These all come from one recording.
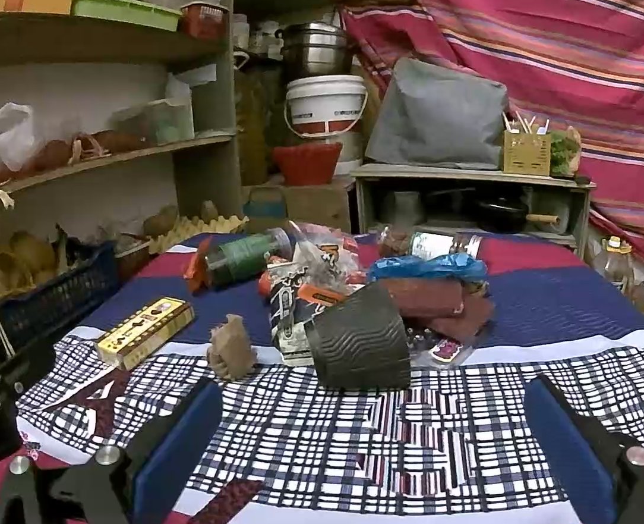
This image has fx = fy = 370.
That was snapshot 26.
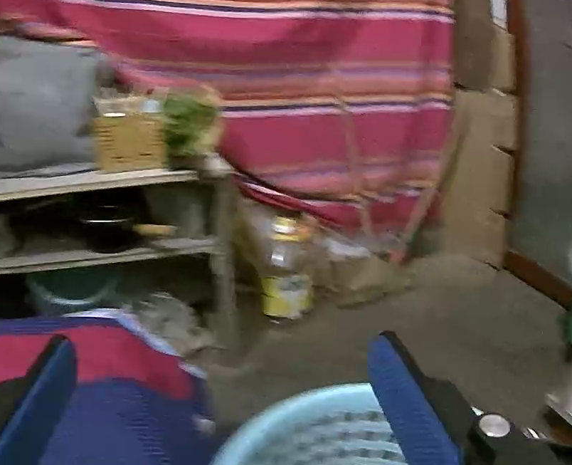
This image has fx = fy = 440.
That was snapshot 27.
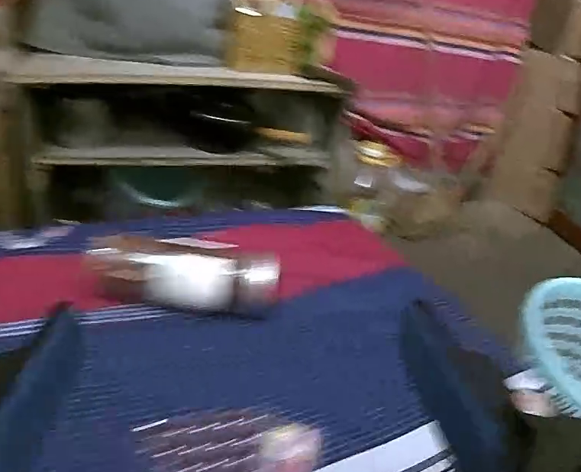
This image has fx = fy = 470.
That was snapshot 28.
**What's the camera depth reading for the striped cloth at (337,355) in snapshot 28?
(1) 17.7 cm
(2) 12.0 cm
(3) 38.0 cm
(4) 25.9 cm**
3

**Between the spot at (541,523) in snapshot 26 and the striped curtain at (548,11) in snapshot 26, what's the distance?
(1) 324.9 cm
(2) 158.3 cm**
2

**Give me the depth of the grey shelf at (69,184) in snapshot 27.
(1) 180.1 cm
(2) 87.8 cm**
2

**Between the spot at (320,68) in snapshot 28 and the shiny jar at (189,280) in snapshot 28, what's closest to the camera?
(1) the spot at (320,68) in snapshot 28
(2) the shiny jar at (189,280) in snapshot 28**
2

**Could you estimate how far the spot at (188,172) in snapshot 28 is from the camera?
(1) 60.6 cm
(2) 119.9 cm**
2

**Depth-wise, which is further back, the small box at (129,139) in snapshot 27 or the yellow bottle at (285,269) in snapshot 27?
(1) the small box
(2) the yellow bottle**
2

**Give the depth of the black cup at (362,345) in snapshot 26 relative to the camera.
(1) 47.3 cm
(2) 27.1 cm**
2

